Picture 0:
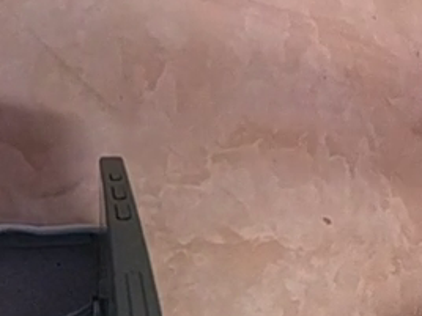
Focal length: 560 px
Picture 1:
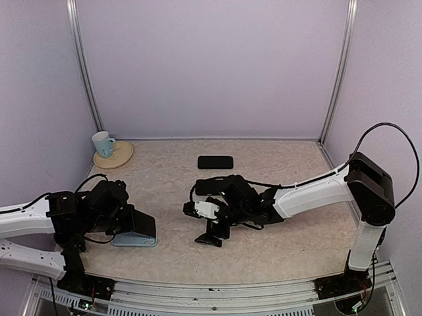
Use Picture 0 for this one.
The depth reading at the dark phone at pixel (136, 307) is 9.2 cm.
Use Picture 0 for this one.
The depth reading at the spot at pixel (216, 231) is 23.0 cm.
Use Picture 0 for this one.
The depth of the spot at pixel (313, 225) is 25.4 cm.
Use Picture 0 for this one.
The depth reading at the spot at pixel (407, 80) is 30.0 cm.
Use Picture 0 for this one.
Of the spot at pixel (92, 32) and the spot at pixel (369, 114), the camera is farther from the spot at pixel (369, 114).
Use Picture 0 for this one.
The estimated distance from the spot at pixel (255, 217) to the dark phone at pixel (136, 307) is 15.1 cm.
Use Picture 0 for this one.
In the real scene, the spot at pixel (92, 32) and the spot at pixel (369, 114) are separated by 14.8 cm, point to point.
